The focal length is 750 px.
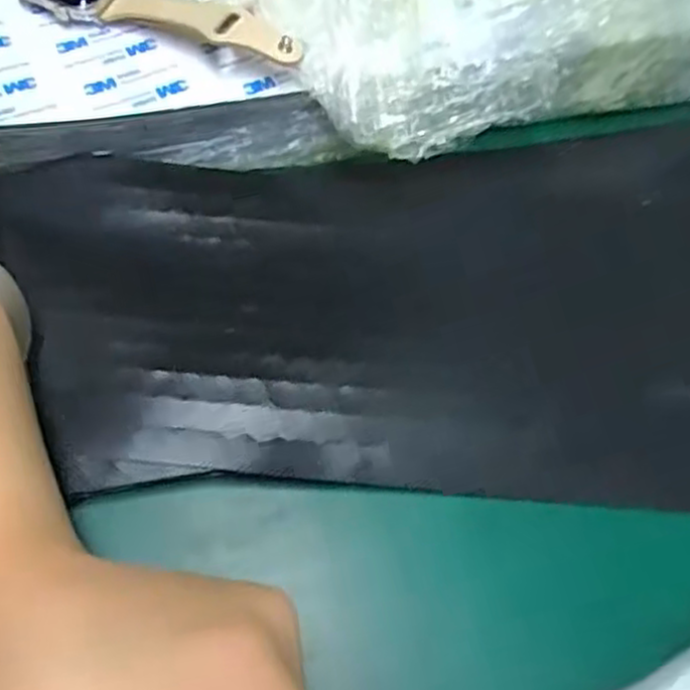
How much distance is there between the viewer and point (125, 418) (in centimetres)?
24.1

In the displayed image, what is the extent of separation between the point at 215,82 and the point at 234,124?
0.018 metres

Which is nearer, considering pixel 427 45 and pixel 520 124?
pixel 427 45

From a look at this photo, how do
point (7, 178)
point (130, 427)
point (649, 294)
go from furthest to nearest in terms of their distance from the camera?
point (649, 294) > point (7, 178) > point (130, 427)

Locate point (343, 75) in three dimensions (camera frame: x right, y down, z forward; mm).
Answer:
(-1, -100, 275)

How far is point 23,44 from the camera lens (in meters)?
0.292

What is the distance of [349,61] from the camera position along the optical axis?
277mm

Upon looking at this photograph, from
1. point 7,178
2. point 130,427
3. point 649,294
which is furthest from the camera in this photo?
point 649,294

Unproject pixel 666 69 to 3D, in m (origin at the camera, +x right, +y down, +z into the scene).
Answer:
(0.134, -0.117, 0.324)

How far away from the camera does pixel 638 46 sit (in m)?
0.310

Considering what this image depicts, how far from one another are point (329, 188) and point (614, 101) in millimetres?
132

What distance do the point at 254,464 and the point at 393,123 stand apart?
13.5cm

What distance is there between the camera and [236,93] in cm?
29.1

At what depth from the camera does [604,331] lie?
0.996 ft

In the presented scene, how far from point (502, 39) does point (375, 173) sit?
0.070 meters

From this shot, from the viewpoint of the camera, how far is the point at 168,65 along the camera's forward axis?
0.964 ft

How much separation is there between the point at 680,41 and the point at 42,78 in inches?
10.10

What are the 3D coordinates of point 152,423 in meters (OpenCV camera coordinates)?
(-0.063, 0.025, 0.243)

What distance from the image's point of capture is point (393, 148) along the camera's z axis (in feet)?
0.918

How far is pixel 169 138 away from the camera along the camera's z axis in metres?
0.293

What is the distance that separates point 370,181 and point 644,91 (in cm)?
12.9

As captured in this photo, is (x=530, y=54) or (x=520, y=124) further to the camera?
(x=520, y=124)

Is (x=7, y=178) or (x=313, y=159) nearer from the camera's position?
(x=7, y=178)
